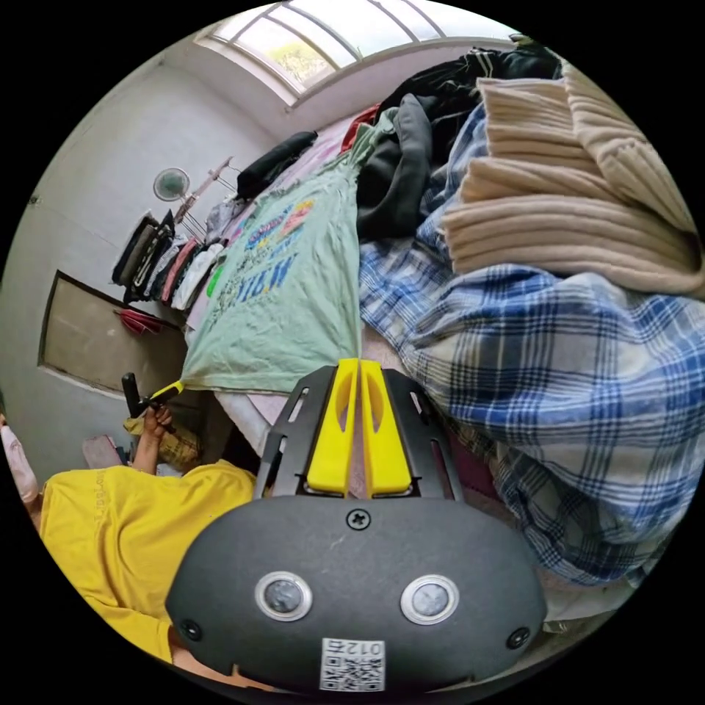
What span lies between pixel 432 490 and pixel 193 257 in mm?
1745

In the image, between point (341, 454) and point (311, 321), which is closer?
point (341, 454)

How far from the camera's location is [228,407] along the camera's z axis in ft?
1.279

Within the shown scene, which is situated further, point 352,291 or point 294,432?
point 352,291

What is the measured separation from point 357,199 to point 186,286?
1108 millimetres

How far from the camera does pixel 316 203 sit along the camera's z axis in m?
0.504

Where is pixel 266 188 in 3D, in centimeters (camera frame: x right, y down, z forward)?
(-64.9, -128.4, 113.6)

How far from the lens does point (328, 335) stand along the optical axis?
29.5 cm

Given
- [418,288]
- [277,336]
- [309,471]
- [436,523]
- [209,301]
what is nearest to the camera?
[436,523]

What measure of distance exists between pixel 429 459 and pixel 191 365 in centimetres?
71.5

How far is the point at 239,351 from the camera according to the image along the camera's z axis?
41.6 centimetres

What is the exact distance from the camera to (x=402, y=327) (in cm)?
22.7

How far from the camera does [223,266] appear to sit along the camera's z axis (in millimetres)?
754

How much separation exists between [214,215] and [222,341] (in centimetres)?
168.8

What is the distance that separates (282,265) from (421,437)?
505 mm

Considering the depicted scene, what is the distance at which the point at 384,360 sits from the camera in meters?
0.241

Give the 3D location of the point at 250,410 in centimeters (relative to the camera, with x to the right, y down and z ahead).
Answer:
(-18.7, 9.2, 34.3)

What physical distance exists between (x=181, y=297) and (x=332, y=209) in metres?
1.019

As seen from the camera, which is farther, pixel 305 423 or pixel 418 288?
pixel 418 288

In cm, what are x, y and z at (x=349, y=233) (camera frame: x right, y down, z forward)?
(-0.5, -22.9, 33.0)

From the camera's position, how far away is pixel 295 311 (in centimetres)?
36.0

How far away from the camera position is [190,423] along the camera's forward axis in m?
2.548

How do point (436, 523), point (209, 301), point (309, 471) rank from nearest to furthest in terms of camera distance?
point (436, 523) < point (309, 471) < point (209, 301)
